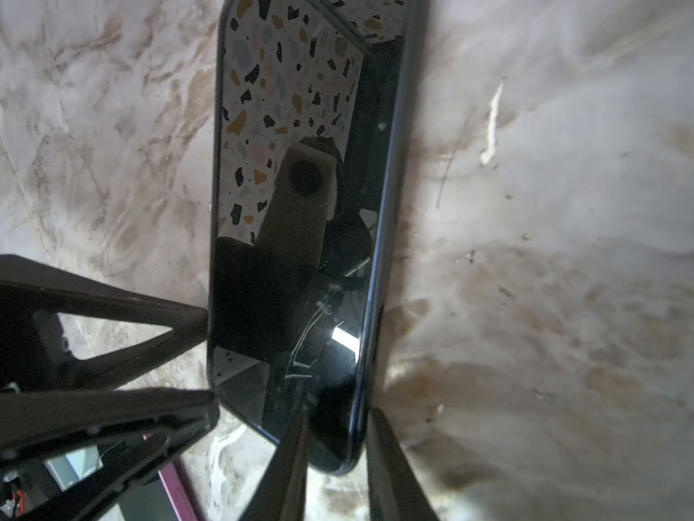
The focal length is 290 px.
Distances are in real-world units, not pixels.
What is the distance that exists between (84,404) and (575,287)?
0.13 m

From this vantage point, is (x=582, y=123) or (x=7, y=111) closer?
(x=582, y=123)

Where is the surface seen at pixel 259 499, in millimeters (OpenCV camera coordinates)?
(-19, 47, 61)

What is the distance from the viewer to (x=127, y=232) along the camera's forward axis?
0.16 metres

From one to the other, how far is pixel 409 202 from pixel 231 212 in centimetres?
6.6

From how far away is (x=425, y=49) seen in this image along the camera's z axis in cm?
8.1

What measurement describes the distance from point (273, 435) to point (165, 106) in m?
0.14

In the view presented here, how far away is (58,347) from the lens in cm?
11.6

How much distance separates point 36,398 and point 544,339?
0.13 meters

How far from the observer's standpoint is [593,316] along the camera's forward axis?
72 millimetres

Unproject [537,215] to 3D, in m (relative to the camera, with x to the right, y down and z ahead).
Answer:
(0.047, -0.010, 0.074)

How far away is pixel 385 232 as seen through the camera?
0.285 ft

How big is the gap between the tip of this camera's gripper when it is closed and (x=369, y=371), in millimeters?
20

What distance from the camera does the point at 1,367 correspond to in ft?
0.35

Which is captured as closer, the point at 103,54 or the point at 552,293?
the point at 552,293

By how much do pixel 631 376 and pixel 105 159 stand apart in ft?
0.78

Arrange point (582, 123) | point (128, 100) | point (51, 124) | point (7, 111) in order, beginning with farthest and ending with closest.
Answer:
point (7, 111) > point (51, 124) > point (128, 100) > point (582, 123)

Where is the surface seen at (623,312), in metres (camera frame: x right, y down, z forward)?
(0.063, 0.011, 0.069)

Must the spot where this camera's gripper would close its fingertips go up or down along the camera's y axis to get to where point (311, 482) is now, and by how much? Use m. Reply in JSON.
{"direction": "down", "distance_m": 0.035}

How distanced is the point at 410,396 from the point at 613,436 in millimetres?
49

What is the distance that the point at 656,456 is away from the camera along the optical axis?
0.07 meters

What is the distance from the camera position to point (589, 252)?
71 millimetres

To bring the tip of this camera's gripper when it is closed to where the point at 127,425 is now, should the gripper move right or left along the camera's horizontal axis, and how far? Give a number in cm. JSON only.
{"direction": "left", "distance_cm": 6.0}

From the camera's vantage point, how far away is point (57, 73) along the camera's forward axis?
175mm

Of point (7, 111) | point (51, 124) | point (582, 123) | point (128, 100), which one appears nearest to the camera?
point (582, 123)

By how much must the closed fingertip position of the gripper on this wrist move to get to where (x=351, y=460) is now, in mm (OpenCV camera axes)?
(5, 15, 7)

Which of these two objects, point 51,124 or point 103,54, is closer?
point 103,54
